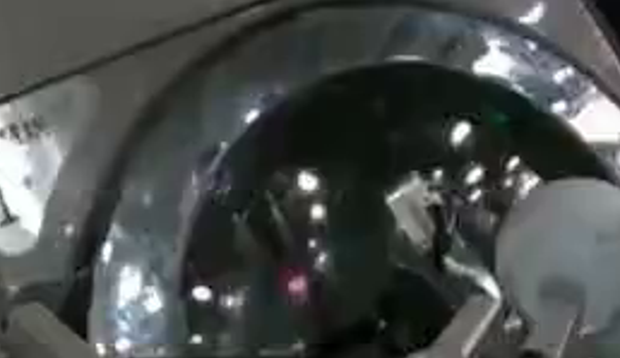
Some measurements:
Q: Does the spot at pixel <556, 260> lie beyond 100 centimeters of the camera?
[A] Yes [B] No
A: [B]
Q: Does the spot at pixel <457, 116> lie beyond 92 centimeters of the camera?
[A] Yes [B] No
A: [B]
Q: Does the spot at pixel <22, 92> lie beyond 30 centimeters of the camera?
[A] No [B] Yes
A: [B]
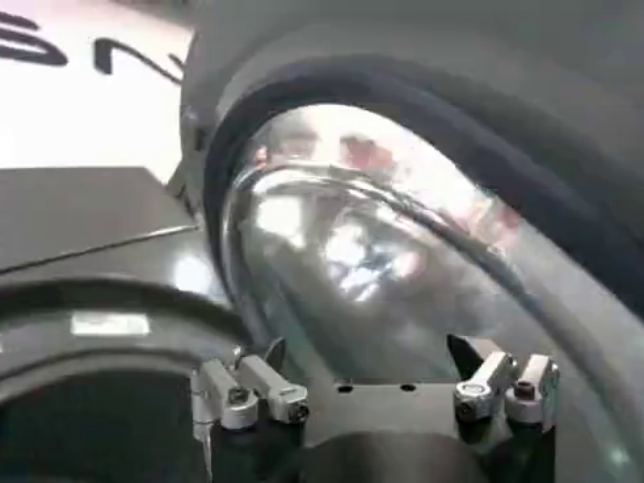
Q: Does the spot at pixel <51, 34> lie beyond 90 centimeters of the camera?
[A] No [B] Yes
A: [B]
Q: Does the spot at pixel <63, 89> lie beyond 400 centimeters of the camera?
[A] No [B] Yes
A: [A]
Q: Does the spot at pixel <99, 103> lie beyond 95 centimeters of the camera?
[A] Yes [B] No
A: [A]
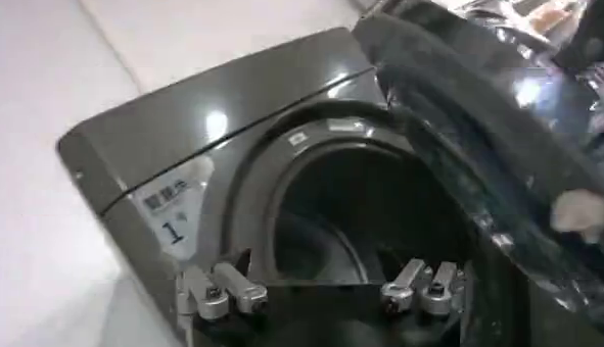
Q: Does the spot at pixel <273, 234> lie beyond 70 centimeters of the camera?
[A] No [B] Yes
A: [A]
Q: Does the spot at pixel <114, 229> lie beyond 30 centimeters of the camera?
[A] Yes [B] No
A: [A]
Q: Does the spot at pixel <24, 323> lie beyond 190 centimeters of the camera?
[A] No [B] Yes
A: [A]
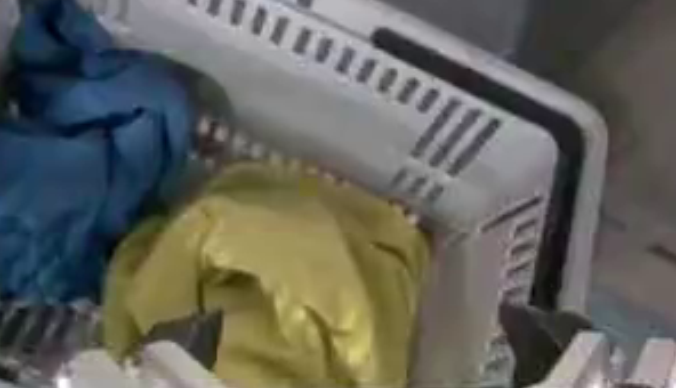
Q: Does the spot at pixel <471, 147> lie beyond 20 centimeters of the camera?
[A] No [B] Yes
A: [B]
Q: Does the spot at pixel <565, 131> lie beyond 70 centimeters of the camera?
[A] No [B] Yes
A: [A]
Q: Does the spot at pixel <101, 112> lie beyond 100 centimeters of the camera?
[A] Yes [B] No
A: [B]
